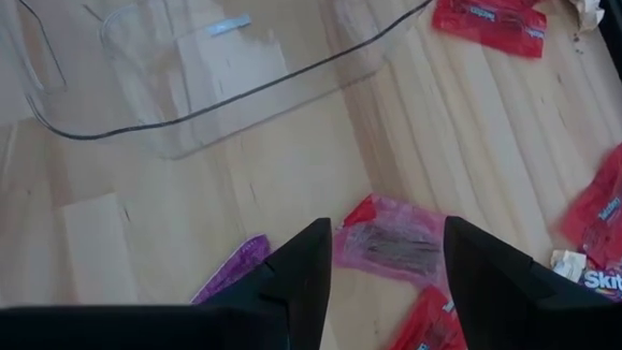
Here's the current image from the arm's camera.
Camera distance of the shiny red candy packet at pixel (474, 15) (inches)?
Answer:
13.1 inches.
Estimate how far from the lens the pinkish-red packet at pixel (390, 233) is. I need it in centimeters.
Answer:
29.4 centimeters.
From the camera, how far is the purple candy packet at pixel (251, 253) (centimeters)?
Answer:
28.2 centimeters.
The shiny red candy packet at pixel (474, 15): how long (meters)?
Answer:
0.110 meters.
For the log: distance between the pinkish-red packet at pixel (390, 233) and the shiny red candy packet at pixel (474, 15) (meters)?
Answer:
0.222 meters.
